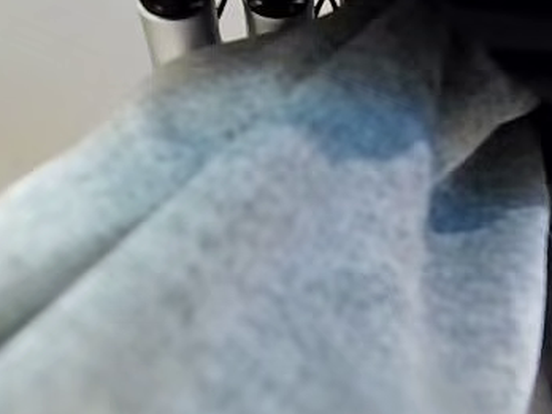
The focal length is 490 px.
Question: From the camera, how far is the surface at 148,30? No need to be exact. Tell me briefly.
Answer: I'd estimate 11 centimeters.

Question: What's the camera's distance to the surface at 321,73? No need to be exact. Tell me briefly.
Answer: Its depth is about 9 centimeters.

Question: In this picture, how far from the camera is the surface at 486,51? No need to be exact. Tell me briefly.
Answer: Its depth is about 8 centimeters.

